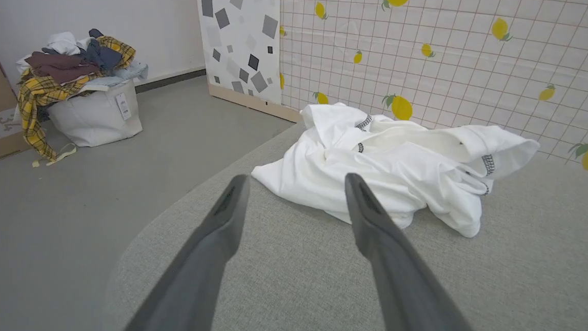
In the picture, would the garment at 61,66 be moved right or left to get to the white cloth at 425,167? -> right
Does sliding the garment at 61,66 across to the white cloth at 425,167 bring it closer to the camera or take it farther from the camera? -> closer
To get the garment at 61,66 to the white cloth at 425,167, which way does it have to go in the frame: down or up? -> down
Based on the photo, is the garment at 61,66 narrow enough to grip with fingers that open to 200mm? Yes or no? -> Yes
